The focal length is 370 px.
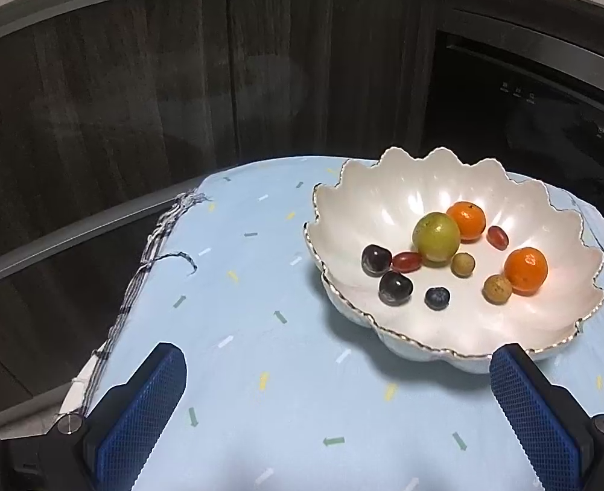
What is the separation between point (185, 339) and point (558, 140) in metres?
0.595

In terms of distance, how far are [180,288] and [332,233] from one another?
0.505 ft

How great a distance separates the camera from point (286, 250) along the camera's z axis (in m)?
0.383

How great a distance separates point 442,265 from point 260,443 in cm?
23.8

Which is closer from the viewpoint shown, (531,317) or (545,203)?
(531,317)

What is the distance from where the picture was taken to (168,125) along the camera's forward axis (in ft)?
1.664

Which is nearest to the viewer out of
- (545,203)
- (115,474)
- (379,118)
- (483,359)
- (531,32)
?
(115,474)

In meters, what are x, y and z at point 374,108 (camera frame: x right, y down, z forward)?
(0.142, -0.274, 0.698)

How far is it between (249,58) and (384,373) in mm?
473

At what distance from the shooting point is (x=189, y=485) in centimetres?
20.4

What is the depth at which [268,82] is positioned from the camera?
550mm

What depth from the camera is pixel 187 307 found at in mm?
323

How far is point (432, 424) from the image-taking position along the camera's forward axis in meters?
0.236

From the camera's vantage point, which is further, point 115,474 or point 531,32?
point 531,32

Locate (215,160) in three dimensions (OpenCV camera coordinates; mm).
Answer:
(-143, -139, 588)

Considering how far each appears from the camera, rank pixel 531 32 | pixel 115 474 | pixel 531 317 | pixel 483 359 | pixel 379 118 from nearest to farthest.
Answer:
pixel 115 474 < pixel 483 359 < pixel 531 317 < pixel 531 32 < pixel 379 118

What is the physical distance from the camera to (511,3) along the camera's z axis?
436 millimetres

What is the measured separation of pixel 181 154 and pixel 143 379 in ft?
1.683

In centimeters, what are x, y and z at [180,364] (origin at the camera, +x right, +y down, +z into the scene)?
(-3.8, 3.7, 10.7)

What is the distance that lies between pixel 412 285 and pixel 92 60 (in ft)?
1.550

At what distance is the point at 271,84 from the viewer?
0.556 m

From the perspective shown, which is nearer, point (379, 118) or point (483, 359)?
point (483, 359)

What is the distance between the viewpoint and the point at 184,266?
1.186ft
